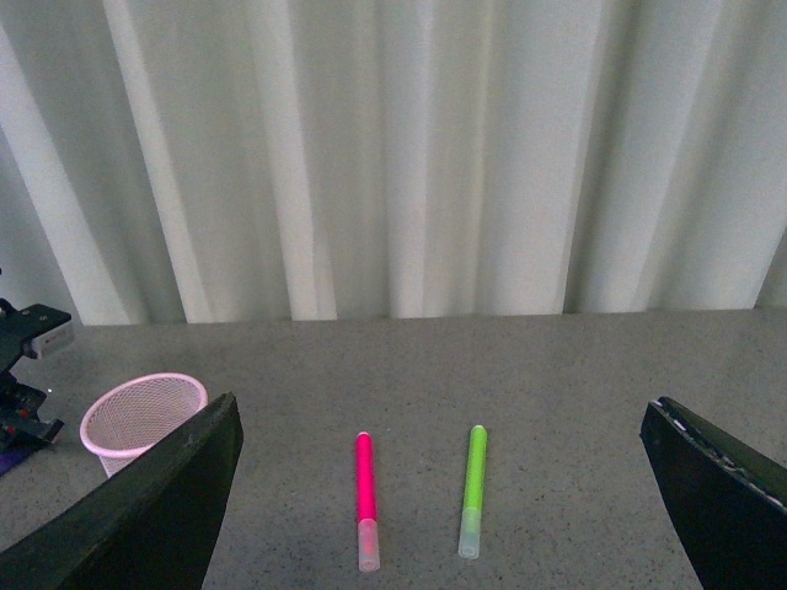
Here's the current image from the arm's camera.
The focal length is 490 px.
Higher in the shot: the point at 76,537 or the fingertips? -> the fingertips
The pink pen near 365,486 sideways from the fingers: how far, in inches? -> left: 1.3 inches
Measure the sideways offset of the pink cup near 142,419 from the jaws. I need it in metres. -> left: 0.222 metres
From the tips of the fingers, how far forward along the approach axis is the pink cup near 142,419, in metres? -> around 0.229 metres
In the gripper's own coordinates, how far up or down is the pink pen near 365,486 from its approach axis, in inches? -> down: 11.0 inches
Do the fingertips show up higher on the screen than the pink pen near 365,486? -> yes
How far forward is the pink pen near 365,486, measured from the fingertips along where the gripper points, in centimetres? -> around 20.9 centimetres
